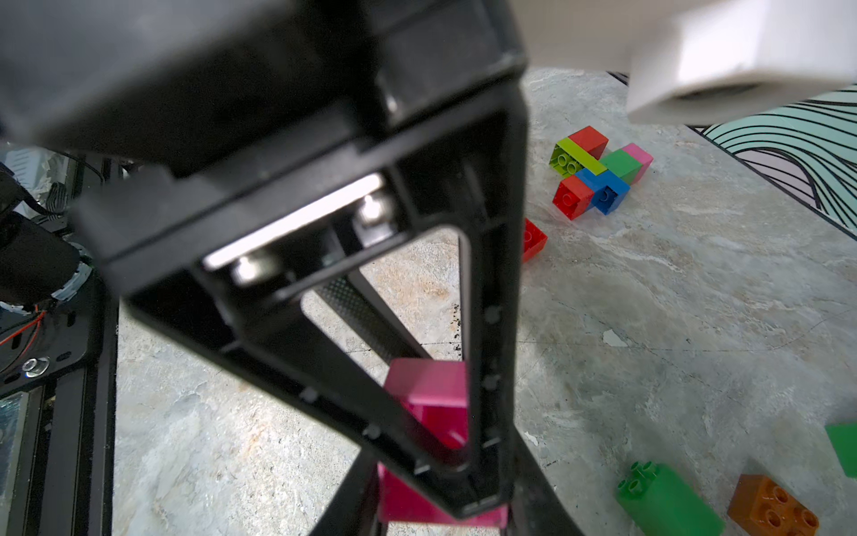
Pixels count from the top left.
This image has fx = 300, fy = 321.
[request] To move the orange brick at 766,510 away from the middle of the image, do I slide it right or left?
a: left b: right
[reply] b
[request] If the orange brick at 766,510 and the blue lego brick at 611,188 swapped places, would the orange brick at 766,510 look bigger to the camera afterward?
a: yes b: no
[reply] b
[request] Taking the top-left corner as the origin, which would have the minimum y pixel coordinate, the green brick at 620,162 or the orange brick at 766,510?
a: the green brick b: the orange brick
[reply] a
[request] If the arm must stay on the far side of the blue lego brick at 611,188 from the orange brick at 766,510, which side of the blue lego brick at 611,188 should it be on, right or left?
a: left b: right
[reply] a
